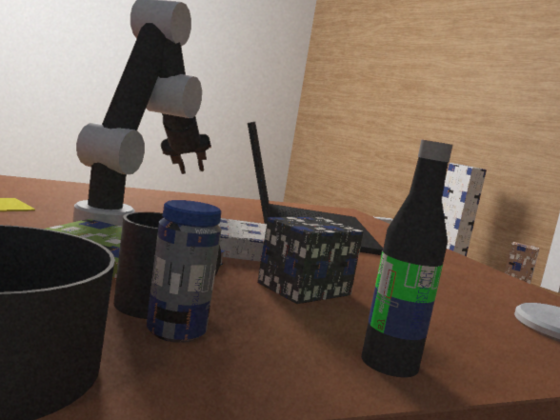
The box seen at column 309, row 258 appears at a camera distance of 652 millimetres.
The bottle seen at column 410, row 270 appears at a camera distance of 484 millimetres.
The tile seen at column 2, row 205 appears at a camera distance of 900 millimetres.
The jar seen at column 184, row 270 appears at a camera distance of 479 millimetres.
Point column 330, row 296 appears at a camera distance of 699 millimetres.
